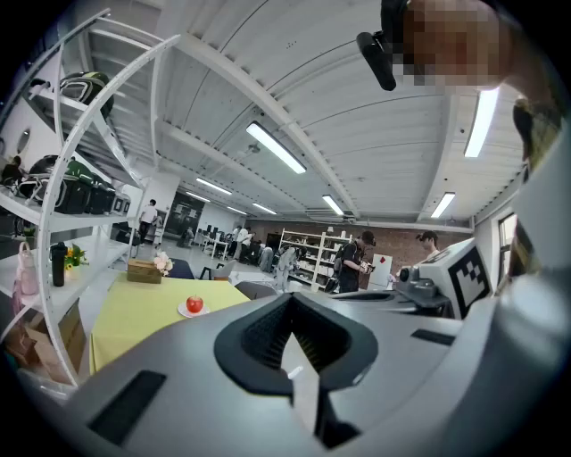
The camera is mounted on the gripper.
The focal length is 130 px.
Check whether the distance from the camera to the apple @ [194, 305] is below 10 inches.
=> no
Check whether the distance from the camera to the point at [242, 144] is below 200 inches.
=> yes
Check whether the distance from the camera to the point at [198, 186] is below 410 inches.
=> yes
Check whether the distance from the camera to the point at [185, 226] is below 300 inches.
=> yes
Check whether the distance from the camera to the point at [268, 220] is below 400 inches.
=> yes
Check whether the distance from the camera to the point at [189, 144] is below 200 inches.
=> yes
